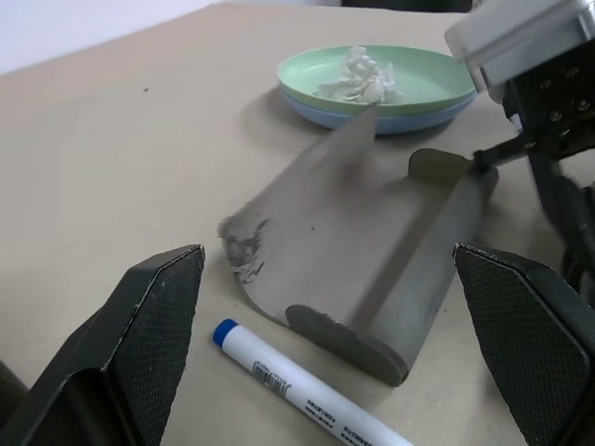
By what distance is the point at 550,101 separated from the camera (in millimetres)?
157

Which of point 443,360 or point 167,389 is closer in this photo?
point 167,389

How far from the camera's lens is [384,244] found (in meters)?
0.214

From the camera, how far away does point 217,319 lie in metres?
0.180

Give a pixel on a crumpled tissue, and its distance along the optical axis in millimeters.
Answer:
(358,76), 313 millimeters

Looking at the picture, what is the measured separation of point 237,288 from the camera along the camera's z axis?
7.63 inches

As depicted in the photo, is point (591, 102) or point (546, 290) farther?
point (591, 102)

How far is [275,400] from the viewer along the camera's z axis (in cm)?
15.0

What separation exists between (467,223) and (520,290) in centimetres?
12.2

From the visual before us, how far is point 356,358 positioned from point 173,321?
9.6 cm

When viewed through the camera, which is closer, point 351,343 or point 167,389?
point 167,389

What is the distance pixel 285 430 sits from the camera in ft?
0.466

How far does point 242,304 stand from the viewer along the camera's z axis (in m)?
0.187

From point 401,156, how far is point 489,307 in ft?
0.699

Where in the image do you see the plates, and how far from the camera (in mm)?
[429,82], 369 mm

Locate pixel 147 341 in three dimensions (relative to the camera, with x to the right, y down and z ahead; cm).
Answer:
(-2.8, 2.2, 6.7)

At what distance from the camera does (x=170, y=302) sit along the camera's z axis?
0.255 ft

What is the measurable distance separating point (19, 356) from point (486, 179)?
0.860 feet

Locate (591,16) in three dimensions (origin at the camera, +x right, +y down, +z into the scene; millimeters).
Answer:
(93, -66, 114)
